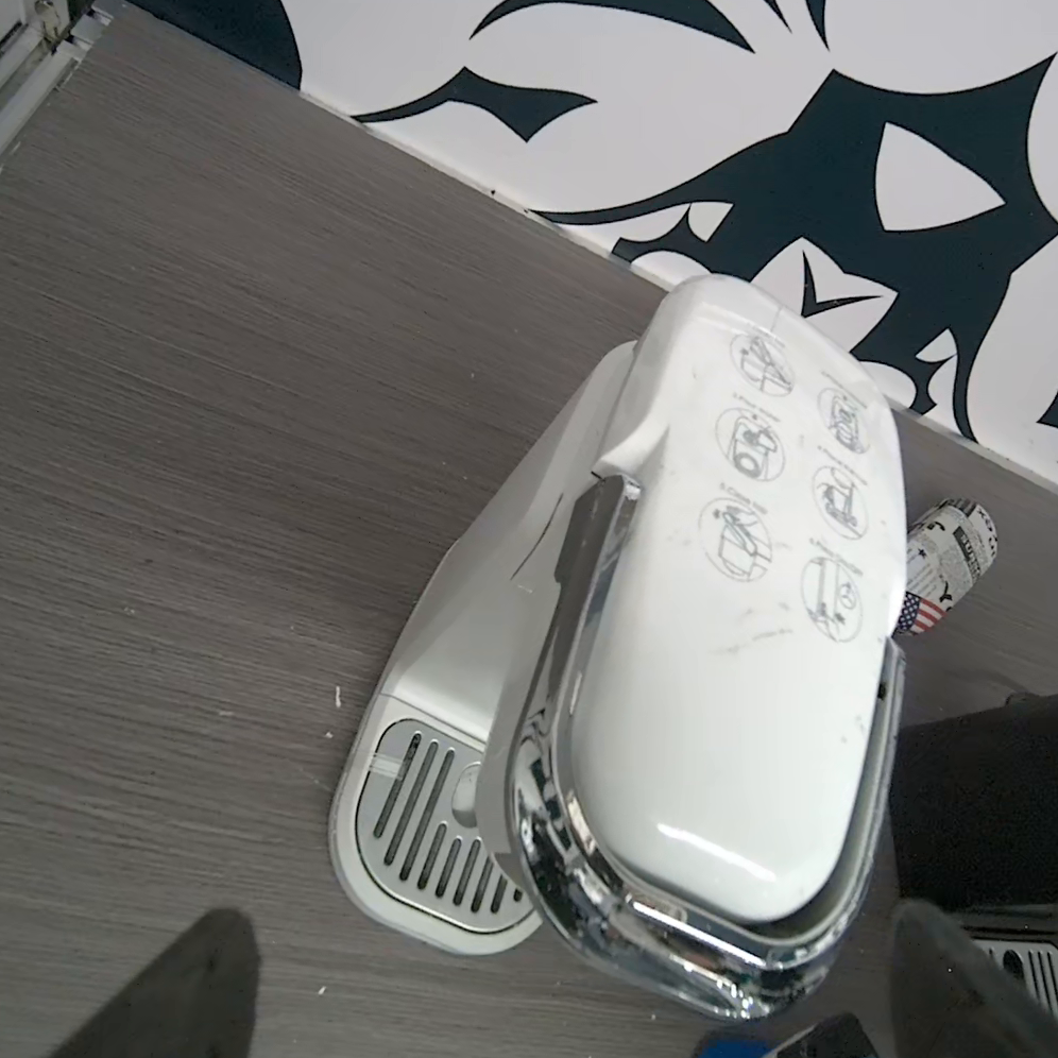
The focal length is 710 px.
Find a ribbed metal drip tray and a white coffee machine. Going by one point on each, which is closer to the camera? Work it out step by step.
Ribbed metal drip tray: at (426, 857), depth: about 32.7 cm
White coffee machine: at (617, 765), depth: about 15.4 cm
Depths: 15.4 < 32.7
Answer: white coffee machine
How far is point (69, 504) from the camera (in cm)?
34.0
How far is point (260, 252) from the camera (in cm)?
43.9
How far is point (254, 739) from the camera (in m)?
0.34
